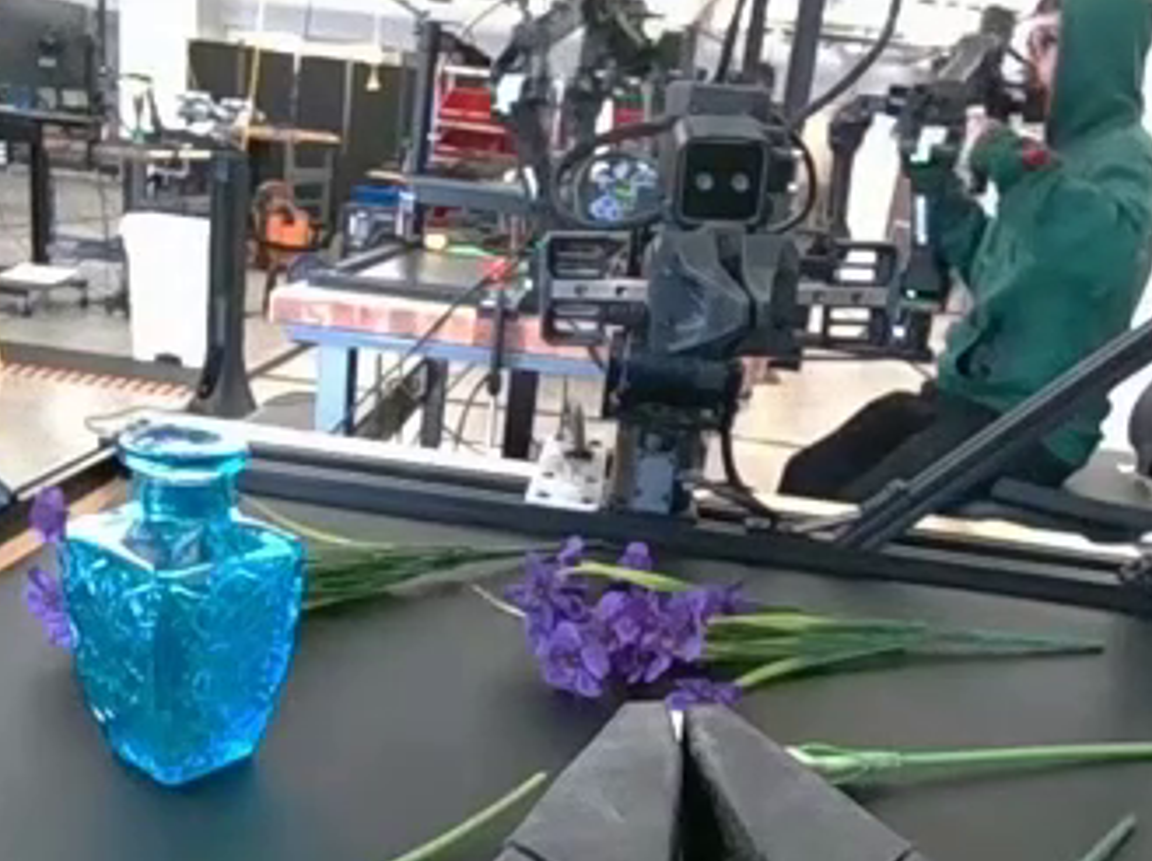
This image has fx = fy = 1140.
1. What gripper opening do I need for the blue vase, in cm? Tell me briefly.
Somewhere near 8.9 centimeters.
2. the blue vase vs the purple flower located at column 33, row 589, which is further away
Tell me briefly.
Probably the purple flower.
3. What is the true length of the blue vase, not its size in pixels, in cm? Answer in a sentence.
It's about 14.0 centimeters long.
